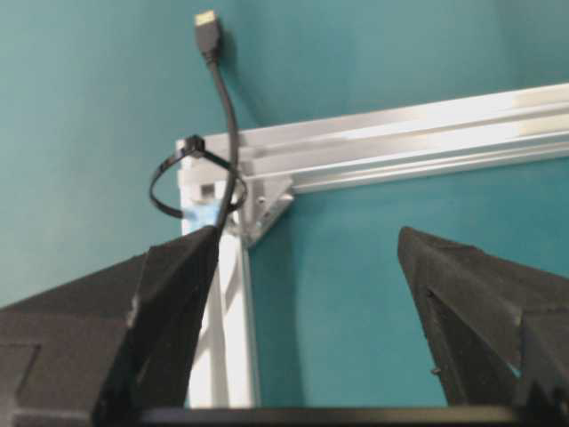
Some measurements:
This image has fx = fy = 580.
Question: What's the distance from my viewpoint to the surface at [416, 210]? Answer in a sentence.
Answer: The distance from the camera to the surface at [416, 210] comes out to 33.2 centimeters.

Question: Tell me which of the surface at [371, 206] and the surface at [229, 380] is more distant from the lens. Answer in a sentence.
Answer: Of the surface at [371, 206] and the surface at [229, 380], the camera is farther from the surface at [371, 206].

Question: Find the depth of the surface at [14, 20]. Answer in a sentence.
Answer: Seen from the camera, the surface at [14, 20] lies at a depth of 42.5 centimeters.

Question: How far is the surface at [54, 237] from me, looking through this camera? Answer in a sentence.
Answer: The surface at [54, 237] has a depth from the camera of 34.5 centimeters.

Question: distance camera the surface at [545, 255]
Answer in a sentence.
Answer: From the look of it, the surface at [545, 255] is 31.6 centimeters from the camera.

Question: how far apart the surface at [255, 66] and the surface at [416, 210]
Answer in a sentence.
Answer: The distance from the surface at [255, 66] to the surface at [416, 210] is 14.7 centimeters.

